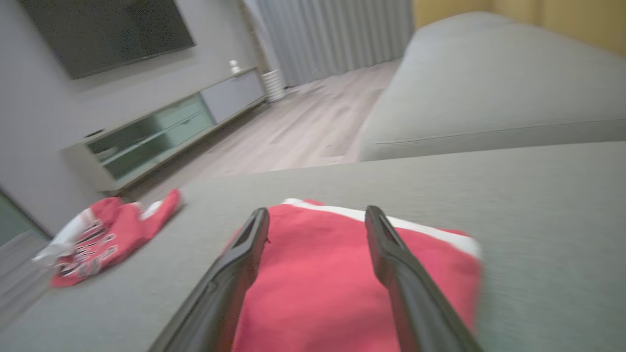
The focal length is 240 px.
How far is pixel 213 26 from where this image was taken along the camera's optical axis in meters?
2.659

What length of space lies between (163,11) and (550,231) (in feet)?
9.831

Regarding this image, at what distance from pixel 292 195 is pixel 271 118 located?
2.402 meters

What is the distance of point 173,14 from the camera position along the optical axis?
2181 mm

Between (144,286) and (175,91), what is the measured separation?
255.3 centimetres

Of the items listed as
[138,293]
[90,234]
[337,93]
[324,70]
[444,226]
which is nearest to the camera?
[444,226]

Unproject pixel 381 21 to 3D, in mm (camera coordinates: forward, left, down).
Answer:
(2950, -848, -2173)

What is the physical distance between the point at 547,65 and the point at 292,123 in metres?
1.781

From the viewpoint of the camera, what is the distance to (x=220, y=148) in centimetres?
216.5

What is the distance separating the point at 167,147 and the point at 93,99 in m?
0.601

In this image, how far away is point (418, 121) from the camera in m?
0.496

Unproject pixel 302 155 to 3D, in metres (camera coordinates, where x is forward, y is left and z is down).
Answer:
(1.457, 0.068, -0.246)

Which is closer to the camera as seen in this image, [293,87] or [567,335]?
[567,335]

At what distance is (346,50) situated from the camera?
10.816 ft

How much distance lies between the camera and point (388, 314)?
12.2cm

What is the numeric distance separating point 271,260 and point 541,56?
0.784 metres

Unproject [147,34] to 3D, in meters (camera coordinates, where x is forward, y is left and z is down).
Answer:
(1.991, 1.418, -1.383)

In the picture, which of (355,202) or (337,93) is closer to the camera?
(355,202)

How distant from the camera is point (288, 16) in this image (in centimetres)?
331.2

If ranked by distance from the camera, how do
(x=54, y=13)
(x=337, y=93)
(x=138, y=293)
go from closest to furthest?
(x=138, y=293)
(x=54, y=13)
(x=337, y=93)

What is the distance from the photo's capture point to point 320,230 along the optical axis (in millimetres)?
185

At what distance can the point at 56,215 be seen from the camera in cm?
158.8

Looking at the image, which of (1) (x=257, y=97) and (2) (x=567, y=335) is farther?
(1) (x=257, y=97)
